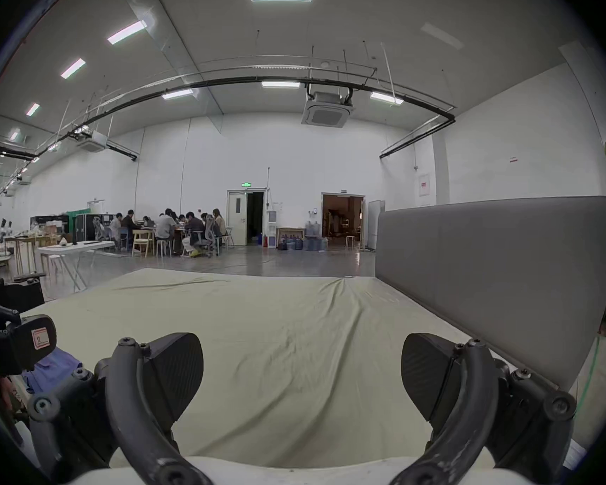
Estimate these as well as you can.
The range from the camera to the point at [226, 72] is 4012 millimetres.
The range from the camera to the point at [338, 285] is 1301 millimetres.
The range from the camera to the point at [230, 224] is 7123 millimetres.
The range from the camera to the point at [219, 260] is 4606 millimetres.
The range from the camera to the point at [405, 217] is 1074 millimetres.
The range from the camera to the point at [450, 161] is 5911 millimetres.
